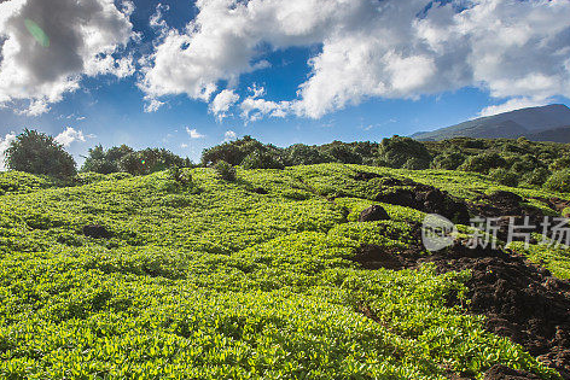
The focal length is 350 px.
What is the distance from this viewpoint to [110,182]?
34560 millimetres

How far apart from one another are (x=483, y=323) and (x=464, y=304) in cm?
137

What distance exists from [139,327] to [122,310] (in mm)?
1451

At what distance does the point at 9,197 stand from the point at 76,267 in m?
18.8

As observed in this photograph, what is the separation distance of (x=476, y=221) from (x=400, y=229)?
9.78 m

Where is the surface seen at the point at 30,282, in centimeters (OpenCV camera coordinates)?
(-810, 294, 946)

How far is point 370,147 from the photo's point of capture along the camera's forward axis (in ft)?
277

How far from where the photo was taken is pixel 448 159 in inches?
2811

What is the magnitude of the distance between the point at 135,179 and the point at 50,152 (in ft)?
56.2

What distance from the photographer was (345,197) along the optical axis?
33164 mm

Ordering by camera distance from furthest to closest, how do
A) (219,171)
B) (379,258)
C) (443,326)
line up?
(219,171) → (379,258) → (443,326)

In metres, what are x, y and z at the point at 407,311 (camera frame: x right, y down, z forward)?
(3.66, 3.95, 11.87)

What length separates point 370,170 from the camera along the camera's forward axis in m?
47.8

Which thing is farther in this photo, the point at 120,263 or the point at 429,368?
the point at 120,263

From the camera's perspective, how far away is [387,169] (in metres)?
51.5

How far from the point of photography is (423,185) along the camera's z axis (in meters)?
38.5

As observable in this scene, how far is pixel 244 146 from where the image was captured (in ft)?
208

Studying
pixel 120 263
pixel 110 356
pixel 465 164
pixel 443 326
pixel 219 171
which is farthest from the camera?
pixel 465 164

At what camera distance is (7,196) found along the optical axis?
24.4m

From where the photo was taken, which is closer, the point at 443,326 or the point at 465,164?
the point at 443,326

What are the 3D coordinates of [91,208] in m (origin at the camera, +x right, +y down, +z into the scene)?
(-13.96, 1.27, 22.83)

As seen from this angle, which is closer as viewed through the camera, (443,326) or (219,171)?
(443,326)

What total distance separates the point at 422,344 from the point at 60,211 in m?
21.3
